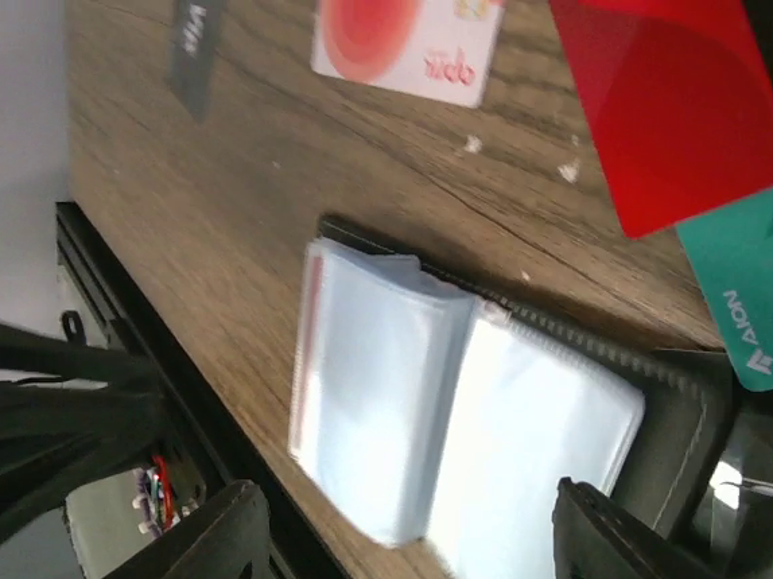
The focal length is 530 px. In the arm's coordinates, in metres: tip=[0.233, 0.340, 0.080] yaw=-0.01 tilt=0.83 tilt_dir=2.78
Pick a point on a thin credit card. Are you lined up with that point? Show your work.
Thin credit card: pixel (760, 252)
Spot straight below the gripper: (568, 433)
Offset right in the picture ≈ 0.035 m
Offset up in the picture ≈ 0.046 m
Picture right, in the arm's axes = (cos(yaw), sin(yaw)) = (cos(-0.01), sin(-0.01)) = (1.000, -0.010)
Picture up, in the arm's axes = (-sin(yaw), cos(yaw)) = (0.010, 1.000)
Move = offset right × picture right + offset up × picture up = 0.035 × (1.000, -0.010) + 0.046 × (0.010, 1.000) = (0.035, 0.046) m
Goal = tip + move = (0.233, 0.340) + (0.035, 0.046) = (0.268, 0.386) m
Length of the move = √(0.035² + 0.046²) = 0.058 m
Lined up (within 0.02 m)? 0.058 ≥ 0.02, so no
